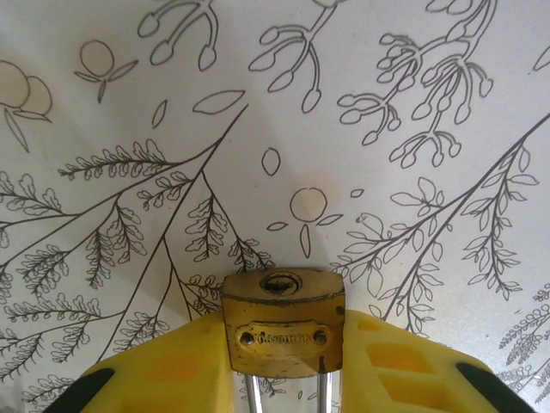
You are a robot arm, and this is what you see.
Do you know how wide the brass padlock is? Answer in centimeters. Format: JSON
=> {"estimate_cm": 2.9}
From this vantage point, how far off is the brass padlock? Answer in centimeters. Format: JSON
=> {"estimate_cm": 8.0}
